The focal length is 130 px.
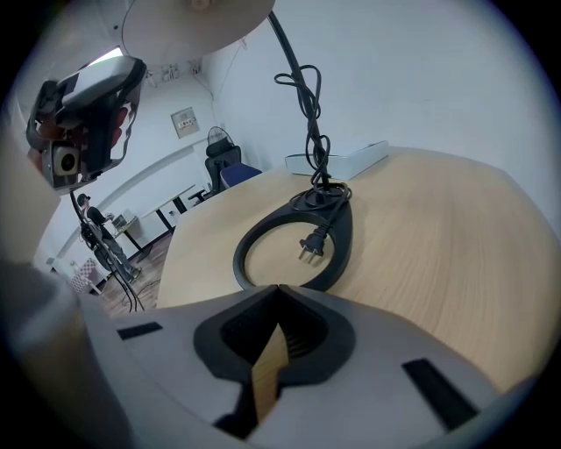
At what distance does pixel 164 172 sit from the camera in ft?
6.503

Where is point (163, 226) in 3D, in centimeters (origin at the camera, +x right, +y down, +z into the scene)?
(-246.9, 13.9, 220.9)

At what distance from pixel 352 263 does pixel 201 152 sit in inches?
120.94

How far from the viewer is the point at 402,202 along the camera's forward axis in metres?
0.175

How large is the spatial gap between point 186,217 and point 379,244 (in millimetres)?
570

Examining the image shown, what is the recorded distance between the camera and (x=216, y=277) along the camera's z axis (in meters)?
0.164

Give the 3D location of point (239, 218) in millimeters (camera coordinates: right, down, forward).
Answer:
(-96, -3, 290)

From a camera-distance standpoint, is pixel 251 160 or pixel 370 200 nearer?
pixel 370 200

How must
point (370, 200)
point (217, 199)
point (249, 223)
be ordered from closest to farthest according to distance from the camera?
point (370, 200)
point (249, 223)
point (217, 199)

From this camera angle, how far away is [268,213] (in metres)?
0.270

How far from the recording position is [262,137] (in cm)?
144.2

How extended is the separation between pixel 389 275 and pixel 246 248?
177mm

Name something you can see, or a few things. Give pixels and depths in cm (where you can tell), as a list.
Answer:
- twisted black cord (310, 136)
- black plug (308, 249): 14.9 cm

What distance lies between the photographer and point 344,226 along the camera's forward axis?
0.154m

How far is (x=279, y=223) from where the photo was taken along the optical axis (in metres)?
0.214

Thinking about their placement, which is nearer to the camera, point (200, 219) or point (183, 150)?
point (200, 219)

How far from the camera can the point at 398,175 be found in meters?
0.251

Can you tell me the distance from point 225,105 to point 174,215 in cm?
229.4
